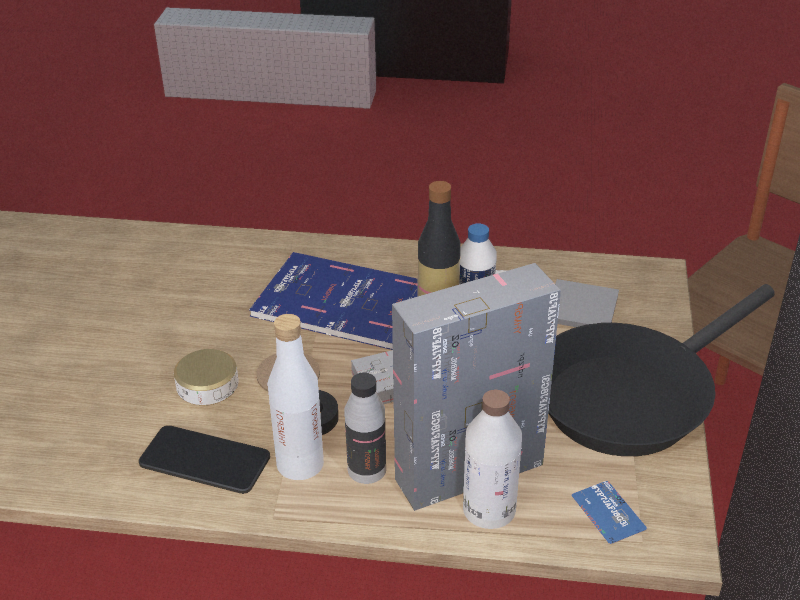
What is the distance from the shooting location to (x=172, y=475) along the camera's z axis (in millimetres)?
1387

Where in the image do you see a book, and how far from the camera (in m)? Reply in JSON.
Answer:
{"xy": [336, 298], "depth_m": 1.649}

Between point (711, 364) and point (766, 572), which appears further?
point (711, 364)

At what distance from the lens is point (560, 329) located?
160.7 cm

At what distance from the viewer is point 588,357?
1548 mm

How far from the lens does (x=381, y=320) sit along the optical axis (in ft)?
5.27

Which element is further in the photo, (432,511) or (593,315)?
(593,315)

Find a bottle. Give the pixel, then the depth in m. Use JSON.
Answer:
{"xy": [492, 464], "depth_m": 1.247}

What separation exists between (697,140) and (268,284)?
8.475 ft

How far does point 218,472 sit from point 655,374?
608 mm

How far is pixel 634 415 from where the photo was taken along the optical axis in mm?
1459

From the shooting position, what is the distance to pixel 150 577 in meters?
2.40

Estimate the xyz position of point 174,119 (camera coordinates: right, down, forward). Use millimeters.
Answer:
(-825, -660, 4029)

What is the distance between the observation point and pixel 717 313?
2.38 meters

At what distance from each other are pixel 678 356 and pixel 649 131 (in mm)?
2561

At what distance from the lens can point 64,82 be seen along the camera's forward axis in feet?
14.01

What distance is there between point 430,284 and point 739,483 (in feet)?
2.67

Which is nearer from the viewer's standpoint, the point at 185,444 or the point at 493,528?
the point at 493,528

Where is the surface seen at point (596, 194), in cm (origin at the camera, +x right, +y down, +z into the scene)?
(64.3, -34.5, 360.5)
